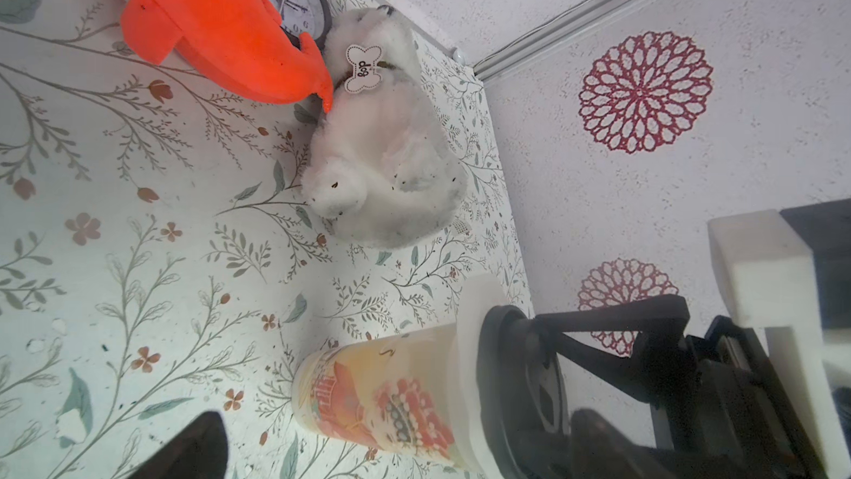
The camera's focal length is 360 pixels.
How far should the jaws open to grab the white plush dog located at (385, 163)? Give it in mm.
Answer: roughly 112 mm
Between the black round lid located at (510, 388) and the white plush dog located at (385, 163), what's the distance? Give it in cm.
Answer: About 16.7 cm.
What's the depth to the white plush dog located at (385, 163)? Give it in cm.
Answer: I'd say 27.8 cm.
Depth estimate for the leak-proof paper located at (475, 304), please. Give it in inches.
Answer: About 8.2 in.
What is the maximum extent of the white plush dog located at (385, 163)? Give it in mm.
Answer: Probably 200 mm.
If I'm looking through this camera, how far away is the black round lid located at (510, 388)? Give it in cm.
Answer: I'd say 18.6 cm.
